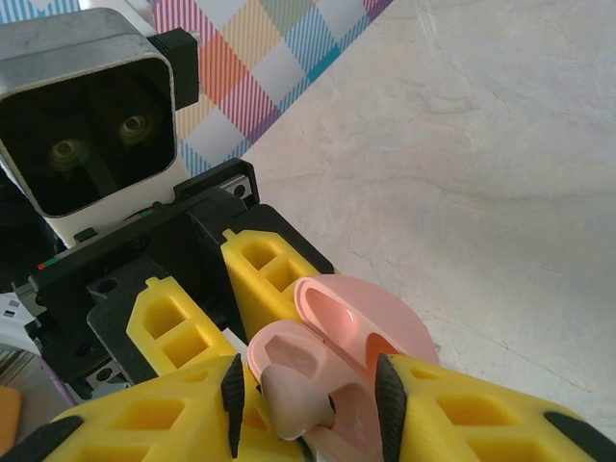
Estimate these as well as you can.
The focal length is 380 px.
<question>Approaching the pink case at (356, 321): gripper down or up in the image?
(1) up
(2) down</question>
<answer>1</answer>
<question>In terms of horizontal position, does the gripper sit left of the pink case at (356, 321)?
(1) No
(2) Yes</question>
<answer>2</answer>
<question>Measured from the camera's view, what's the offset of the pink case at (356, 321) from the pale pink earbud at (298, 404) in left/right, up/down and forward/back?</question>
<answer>0.6 inches to the right, 0.8 inches up, 0.1 inches forward</answer>
